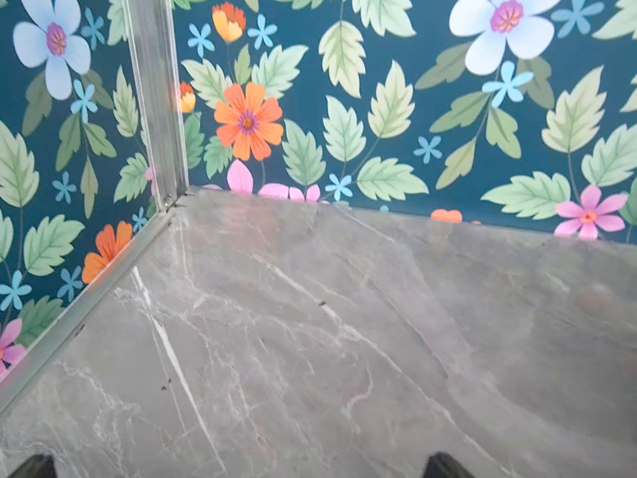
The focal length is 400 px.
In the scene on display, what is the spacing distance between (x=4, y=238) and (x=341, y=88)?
0.36 metres

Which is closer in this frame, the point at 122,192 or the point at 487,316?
the point at 487,316

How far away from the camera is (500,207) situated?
0.48 metres

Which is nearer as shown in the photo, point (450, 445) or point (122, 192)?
point (450, 445)

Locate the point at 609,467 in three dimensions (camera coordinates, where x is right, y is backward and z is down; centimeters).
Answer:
(15.4, -24.6, 11.7)

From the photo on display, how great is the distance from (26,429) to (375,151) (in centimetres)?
40.7

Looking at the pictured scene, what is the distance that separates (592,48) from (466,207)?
16.5 centimetres

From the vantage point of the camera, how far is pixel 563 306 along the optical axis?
356 mm

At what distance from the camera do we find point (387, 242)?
413mm

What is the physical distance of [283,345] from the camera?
28.9 cm

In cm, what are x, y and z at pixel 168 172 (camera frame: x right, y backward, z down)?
(-20.4, -50.3, -8.3)

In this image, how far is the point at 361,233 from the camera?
0.42 metres

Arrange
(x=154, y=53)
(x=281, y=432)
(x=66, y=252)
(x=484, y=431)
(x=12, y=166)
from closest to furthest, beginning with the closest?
(x=281, y=432) < (x=484, y=431) < (x=12, y=166) < (x=66, y=252) < (x=154, y=53)

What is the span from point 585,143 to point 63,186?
50.9cm

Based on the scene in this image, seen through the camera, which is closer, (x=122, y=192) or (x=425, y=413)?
(x=425, y=413)

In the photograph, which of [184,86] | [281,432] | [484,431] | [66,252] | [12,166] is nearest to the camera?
[281,432]

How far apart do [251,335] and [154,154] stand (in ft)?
1.00

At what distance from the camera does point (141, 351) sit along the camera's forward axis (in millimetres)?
270

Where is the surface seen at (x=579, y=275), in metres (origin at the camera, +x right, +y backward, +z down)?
(0.220, -0.391, 0.031)

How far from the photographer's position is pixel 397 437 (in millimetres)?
242

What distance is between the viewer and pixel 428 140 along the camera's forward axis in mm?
459

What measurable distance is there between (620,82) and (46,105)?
513 mm

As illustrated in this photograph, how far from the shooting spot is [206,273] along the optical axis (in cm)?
34.9
